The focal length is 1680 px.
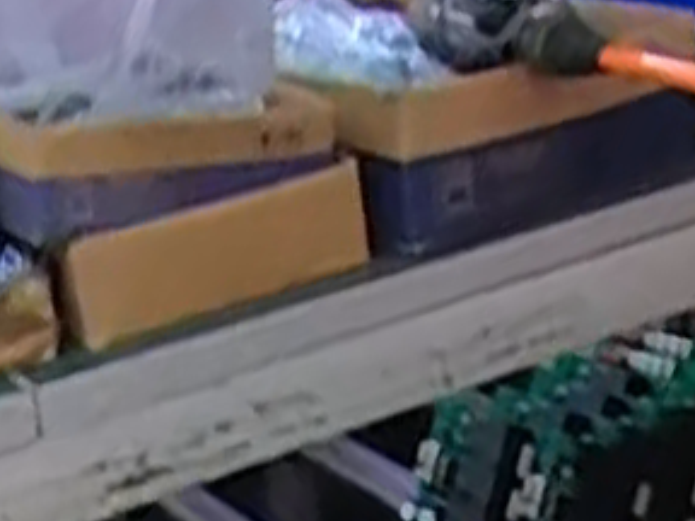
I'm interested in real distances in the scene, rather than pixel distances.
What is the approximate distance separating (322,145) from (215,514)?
32.23 inches

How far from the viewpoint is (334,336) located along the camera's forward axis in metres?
0.68

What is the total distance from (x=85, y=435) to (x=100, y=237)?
7.5 centimetres

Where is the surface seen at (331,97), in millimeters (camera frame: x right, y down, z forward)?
(-6, -67, 691)

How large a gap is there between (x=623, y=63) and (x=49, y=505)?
0.908 ft

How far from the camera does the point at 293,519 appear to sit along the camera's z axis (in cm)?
179.4

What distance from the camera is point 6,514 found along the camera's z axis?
0.62m

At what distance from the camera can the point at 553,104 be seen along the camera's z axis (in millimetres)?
713

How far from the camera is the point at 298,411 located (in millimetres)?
677

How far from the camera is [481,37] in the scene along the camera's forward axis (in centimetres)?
75.8

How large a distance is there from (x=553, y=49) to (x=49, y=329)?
0.23 meters

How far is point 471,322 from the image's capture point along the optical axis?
71.6 cm

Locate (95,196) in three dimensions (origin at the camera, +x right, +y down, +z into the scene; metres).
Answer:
(-0.096, -0.024, 0.641)

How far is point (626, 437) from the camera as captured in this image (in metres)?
1.04

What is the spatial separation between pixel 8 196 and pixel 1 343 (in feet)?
0.19

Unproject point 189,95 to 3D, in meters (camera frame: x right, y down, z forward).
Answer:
(-0.063, -0.066, 0.668)

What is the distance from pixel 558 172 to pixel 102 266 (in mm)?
209

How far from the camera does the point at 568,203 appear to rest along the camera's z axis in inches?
29.12
